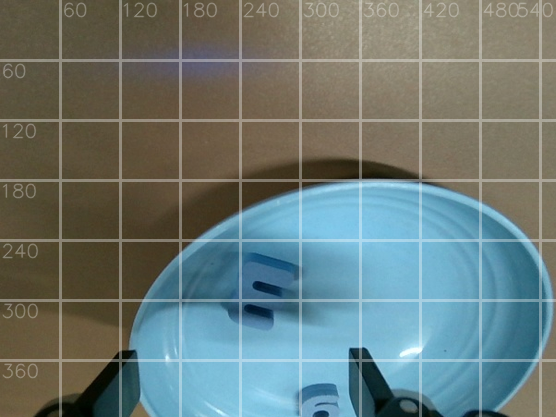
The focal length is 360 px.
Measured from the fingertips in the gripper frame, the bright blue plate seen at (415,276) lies 8.3 cm right, 3.2 cm up and 1.4 cm forward.
